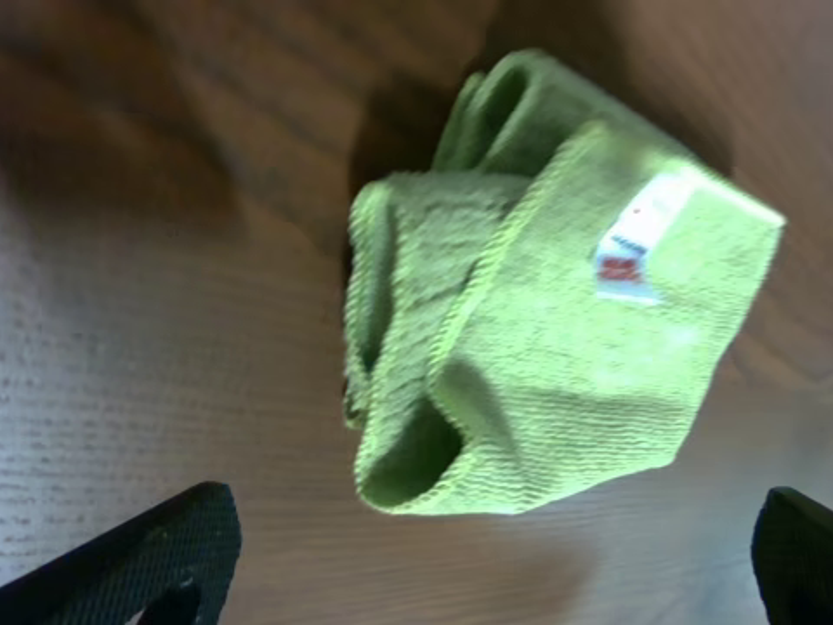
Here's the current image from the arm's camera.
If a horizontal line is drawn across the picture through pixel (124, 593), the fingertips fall above it.
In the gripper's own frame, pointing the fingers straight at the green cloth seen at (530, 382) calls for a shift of 1.3 cm to the right and 2.3 cm down.
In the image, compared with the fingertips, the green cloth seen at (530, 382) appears higher.
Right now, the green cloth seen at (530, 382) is 8.0 cm from the gripper tips.
